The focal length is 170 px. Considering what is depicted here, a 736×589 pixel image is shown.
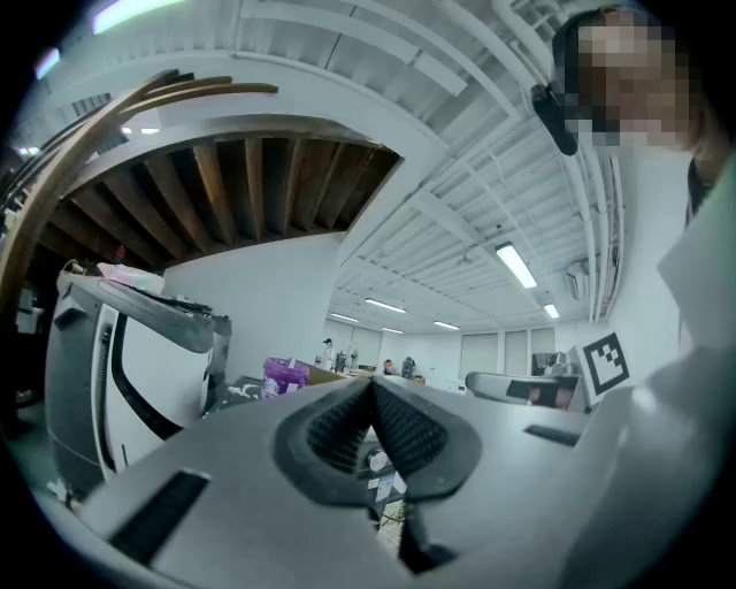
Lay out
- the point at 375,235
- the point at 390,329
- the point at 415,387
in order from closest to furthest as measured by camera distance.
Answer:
the point at 415,387 → the point at 375,235 → the point at 390,329

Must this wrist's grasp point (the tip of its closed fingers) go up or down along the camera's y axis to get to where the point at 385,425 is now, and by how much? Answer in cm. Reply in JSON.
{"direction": "down", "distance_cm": 2.5}

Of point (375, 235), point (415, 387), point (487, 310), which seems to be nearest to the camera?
point (415, 387)

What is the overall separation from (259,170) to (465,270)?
9.554 ft

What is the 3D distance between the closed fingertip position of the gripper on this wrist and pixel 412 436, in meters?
0.048

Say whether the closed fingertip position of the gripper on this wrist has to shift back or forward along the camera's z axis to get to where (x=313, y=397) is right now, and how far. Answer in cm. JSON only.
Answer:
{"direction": "back", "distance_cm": 3.2}

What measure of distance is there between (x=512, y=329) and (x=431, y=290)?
3557 mm

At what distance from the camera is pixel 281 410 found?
63 mm

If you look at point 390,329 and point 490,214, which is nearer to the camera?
point 490,214

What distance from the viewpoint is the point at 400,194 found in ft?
4.510

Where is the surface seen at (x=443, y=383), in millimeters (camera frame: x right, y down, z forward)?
(2779, 3361, 5646)

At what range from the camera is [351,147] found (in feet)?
3.405

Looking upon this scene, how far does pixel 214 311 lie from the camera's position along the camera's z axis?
4.327ft

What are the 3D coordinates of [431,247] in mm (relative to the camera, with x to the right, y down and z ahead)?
(905, -629, 2323)

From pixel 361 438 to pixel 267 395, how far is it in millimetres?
579

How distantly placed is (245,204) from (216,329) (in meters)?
0.955

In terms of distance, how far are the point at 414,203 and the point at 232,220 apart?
1.656 metres

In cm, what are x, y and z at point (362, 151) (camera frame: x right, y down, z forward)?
(-3.5, -102.6, 105.4)

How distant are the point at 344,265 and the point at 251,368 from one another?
7.081 feet

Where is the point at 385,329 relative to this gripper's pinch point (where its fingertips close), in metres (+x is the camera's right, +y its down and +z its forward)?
(0.663, 1.323, 6.178)

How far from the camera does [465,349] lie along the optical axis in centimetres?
564.6

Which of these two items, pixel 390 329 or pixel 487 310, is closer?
pixel 487 310

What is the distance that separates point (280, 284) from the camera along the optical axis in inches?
66.75

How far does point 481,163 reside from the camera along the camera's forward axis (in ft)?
3.371

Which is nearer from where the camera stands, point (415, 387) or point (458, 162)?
point (415, 387)

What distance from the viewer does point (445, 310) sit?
4356 millimetres

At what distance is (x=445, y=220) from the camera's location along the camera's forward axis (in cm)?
158.8
